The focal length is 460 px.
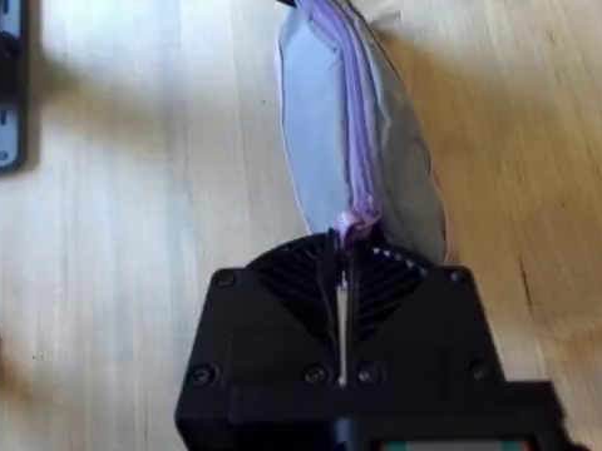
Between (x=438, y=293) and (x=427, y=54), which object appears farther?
(x=427, y=54)

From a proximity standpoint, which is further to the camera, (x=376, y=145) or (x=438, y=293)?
(x=376, y=145)

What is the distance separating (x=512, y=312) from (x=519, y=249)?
4.1cm

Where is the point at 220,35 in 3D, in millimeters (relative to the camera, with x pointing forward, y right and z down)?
(389, -67, -159)

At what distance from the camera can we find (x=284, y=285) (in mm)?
155

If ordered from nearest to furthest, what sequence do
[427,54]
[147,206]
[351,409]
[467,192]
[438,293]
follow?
[351,409] < [438,293] < [467,192] < [427,54] < [147,206]

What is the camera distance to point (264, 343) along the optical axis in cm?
12.3

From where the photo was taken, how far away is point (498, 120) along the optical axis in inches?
12.30

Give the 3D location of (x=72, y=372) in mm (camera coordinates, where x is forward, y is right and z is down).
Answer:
(363, -172, 111)

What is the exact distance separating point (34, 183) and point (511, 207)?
1.259 feet

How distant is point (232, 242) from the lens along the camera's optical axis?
349mm

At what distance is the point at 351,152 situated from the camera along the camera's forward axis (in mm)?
186

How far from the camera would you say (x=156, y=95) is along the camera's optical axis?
0.39m

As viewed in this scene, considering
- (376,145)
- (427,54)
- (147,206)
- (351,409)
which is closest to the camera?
(351,409)

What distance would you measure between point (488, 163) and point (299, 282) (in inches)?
8.31

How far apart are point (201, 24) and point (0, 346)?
0.31 meters

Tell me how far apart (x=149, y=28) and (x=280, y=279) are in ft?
1.12

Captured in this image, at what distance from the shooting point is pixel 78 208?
1.288 feet

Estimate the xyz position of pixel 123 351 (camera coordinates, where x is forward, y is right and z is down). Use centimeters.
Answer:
(35.5, -13.1, 9.4)

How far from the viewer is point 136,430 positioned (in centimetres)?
34.0

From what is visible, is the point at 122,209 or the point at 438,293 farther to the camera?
the point at 122,209

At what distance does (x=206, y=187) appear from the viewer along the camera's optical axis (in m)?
0.36

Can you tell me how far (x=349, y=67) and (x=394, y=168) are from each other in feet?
0.15
